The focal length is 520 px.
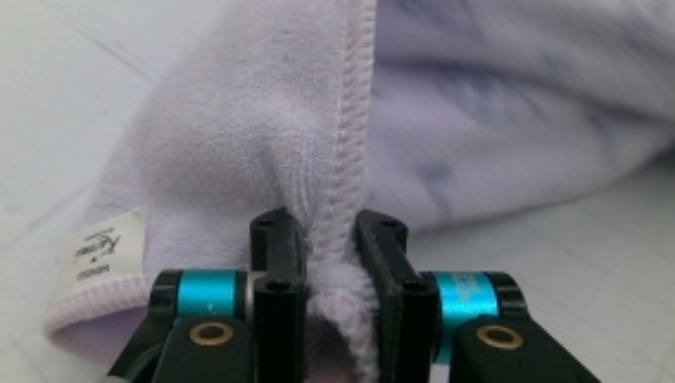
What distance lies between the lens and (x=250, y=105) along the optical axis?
0.13m

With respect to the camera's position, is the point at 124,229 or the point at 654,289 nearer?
the point at 124,229

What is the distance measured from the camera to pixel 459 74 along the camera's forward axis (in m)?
0.18

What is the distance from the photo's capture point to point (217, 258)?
0.12 m

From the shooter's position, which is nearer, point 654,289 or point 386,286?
point 386,286

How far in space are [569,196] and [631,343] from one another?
0.05 m

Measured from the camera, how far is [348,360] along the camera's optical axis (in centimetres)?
8.6

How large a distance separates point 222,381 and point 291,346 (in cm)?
1.9

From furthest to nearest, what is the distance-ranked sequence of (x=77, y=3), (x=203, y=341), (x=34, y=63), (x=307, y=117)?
(x=77, y=3), (x=34, y=63), (x=307, y=117), (x=203, y=341)

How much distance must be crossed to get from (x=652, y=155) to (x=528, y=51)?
6.6cm

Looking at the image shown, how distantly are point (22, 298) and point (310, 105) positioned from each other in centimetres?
10.8

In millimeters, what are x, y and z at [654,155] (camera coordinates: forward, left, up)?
(202, -113, 12)

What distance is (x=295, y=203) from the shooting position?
108mm

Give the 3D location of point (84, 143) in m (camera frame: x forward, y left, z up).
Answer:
(0.187, 0.096, 0.018)

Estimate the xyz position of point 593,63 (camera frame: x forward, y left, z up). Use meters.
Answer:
(0.177, -0.080, 0.040)

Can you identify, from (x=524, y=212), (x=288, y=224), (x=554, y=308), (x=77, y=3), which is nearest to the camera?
(x=288, y=224)

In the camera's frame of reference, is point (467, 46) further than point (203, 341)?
Yes

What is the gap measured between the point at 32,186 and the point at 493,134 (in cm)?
15.9

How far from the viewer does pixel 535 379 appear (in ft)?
0.21

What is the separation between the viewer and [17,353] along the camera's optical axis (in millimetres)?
136

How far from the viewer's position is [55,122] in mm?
193

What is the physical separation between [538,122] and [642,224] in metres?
0.05

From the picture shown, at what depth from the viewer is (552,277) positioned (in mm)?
168
